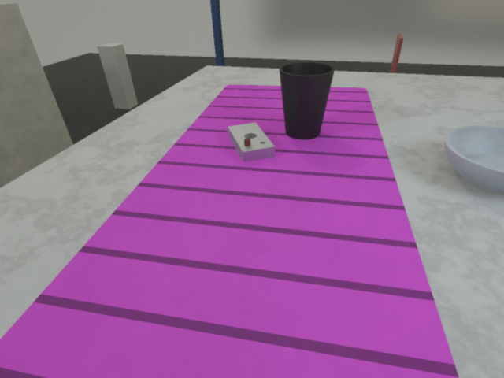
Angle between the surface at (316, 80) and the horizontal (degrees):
83
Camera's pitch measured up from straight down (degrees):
55
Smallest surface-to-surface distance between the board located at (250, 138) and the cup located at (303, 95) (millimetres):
34
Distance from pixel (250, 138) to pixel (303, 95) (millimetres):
84
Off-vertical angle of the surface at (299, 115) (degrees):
7
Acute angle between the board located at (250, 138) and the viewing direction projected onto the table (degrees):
15
